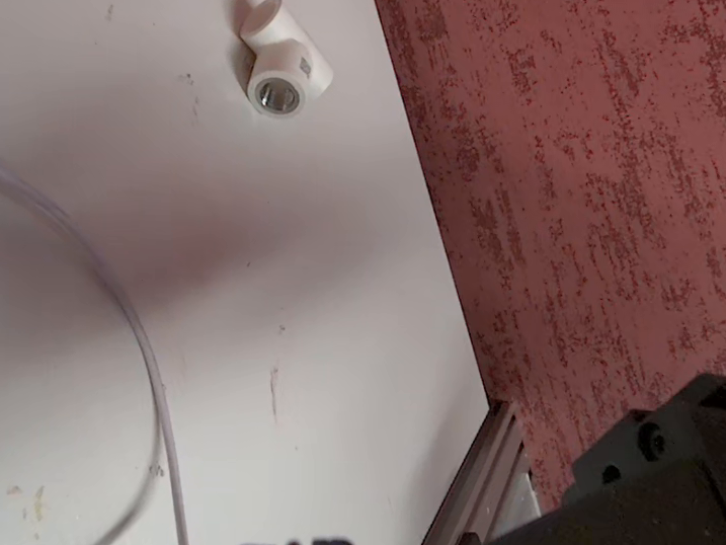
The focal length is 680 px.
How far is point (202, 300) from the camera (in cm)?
35.3
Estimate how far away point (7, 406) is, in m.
0.25
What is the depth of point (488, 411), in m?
0.73
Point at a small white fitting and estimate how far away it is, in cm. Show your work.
Pixel: (291, 69)
Edge pixels: (244, 22), (307, 104)
Size in pixels = sqrt((307 - 244)^2 + (104 - 22)^2) = 103 px
Actual size: about 6.5 cm
Distance from the camera = focal length * actual size / size in pixels = 680 * 6.5 / 103 = 42.9 cm
